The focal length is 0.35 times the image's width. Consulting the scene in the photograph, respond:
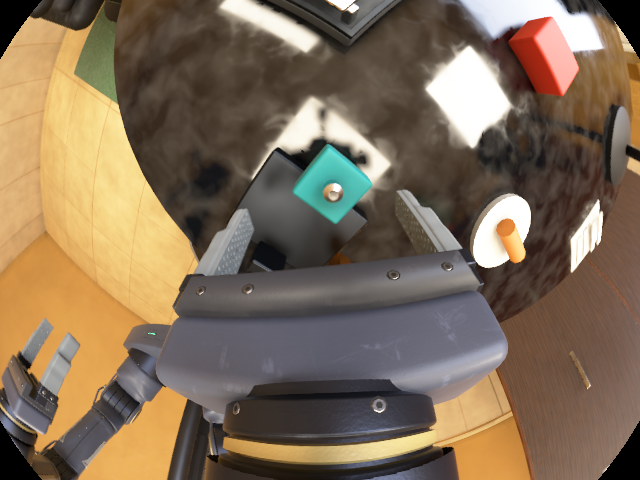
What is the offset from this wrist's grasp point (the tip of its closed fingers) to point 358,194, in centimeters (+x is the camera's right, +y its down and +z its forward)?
(3.1, -1.6, 1.9)

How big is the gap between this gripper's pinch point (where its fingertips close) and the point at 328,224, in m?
0.064

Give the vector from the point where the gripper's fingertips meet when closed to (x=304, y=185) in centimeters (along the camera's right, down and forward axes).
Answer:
(-1.4, -2.2, 1.5)

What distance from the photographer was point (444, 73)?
15.5cm

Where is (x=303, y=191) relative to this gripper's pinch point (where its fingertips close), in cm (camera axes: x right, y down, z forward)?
(-1.5, -1.8, 1.8)

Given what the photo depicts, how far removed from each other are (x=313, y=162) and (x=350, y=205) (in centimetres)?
4.8

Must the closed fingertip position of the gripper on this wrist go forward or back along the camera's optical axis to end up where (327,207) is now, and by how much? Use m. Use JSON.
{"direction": "forward", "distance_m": 0.025}

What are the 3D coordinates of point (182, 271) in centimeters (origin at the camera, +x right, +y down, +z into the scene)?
(-95.7, 21.9, 132.7)

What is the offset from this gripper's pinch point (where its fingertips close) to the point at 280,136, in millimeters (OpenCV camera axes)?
(-40, -79, 36)

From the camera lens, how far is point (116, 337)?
4.473ft

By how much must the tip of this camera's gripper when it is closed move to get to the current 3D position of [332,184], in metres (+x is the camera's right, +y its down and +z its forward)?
(0.008, -0.020, 0.002)

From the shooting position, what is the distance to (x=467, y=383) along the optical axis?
0.046m

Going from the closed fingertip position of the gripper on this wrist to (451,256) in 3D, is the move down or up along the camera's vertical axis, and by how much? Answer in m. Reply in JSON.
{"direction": "down", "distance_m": 0.029}

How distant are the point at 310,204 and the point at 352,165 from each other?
0.048 metres

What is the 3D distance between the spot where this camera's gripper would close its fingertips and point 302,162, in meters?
0.078

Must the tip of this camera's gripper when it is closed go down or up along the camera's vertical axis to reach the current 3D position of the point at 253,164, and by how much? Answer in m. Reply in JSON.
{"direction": "up", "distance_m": 0.056}

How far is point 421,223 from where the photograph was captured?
0.115m

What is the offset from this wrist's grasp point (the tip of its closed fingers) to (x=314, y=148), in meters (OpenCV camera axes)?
(-0.007, -0.068, 0.043)

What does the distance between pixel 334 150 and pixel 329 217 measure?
0.191 feet

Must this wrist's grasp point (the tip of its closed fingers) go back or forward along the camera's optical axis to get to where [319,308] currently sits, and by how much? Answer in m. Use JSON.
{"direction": "back", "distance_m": 0.098}
